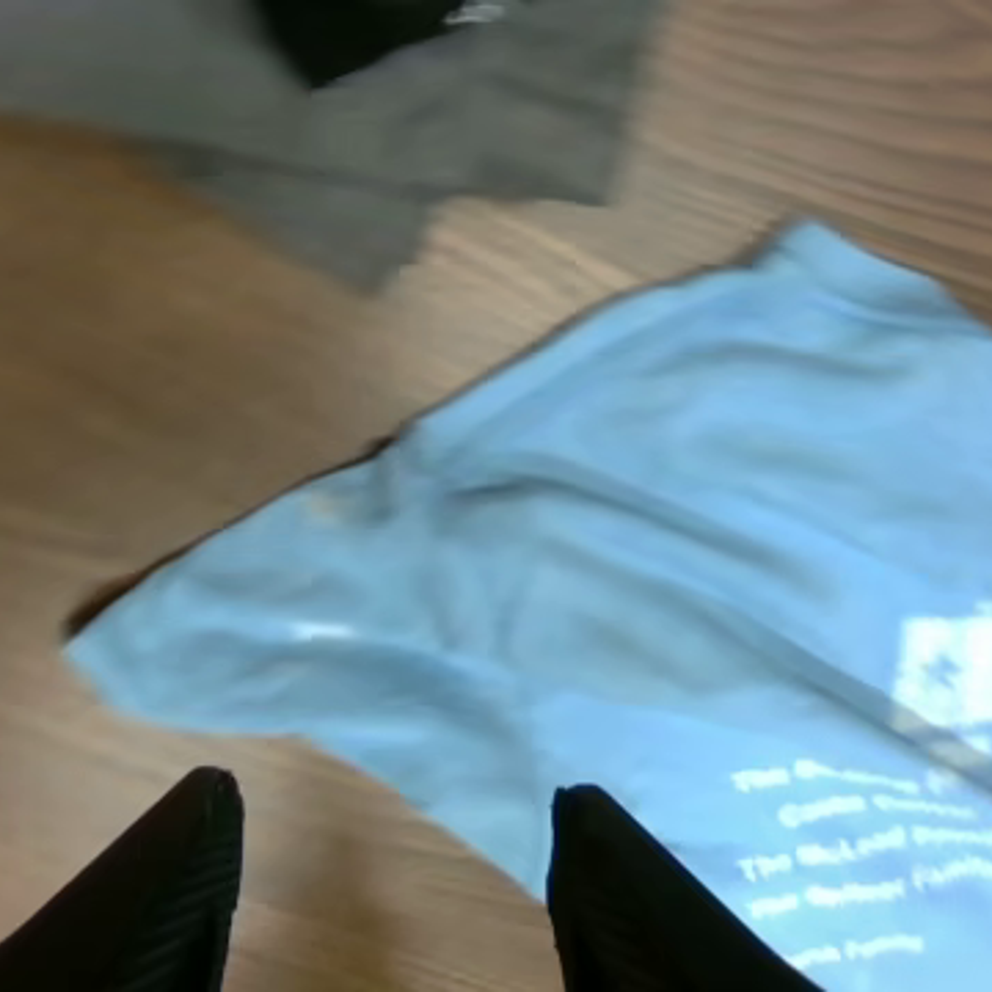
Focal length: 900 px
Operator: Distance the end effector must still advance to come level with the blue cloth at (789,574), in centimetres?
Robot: It's 22.6 centimetres.
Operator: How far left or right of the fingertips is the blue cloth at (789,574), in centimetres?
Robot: Around 14.9 centimetres right.
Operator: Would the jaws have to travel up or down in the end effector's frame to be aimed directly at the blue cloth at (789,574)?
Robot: Move down.
